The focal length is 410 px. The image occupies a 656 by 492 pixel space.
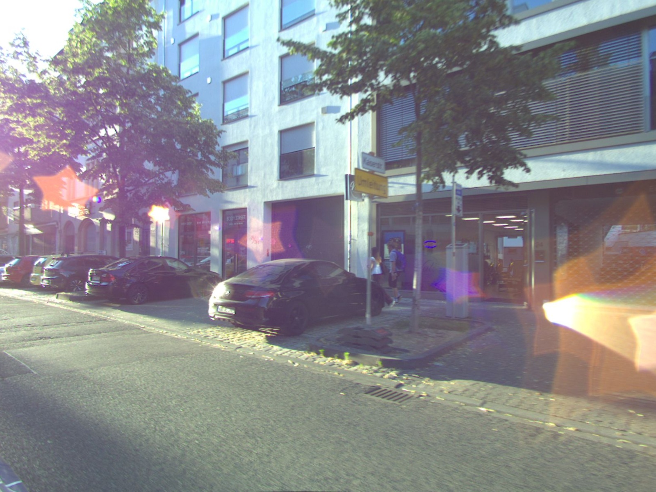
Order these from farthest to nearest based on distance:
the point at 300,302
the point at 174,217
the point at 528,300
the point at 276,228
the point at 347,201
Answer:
the point at 174,217
the point at 276,228
the point at 347,201
the point at 528,300
the point at 300,302

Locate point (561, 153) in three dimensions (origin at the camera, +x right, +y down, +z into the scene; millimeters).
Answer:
(5670, -2187, 10326)

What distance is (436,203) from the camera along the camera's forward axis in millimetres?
12600

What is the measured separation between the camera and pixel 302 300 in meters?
7.95

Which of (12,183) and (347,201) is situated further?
(12,183)

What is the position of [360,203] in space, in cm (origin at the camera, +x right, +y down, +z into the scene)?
(107, -140, 1381)

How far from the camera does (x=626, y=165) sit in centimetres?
955

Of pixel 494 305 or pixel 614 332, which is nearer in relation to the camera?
pixel 614 332

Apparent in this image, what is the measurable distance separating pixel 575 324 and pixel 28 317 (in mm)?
12298

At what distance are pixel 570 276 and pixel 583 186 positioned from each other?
7.49 ft

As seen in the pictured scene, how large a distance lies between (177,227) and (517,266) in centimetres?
1824

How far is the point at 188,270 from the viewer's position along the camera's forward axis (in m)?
13.3

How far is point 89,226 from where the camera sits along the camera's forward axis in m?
28.6

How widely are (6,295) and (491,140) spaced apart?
17.9m

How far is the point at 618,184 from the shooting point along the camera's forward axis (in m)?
10.4

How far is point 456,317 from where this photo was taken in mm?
9334

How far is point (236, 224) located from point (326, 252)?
495cm

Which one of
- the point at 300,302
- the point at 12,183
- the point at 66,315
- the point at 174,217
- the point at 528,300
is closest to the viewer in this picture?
the point at 300,302

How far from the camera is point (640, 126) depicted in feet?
31.7

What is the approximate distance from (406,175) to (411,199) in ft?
2.54

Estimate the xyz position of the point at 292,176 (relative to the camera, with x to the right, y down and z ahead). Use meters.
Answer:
(-1.41, -2.69, 16.09)

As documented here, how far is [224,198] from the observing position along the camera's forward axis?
18.5 meters
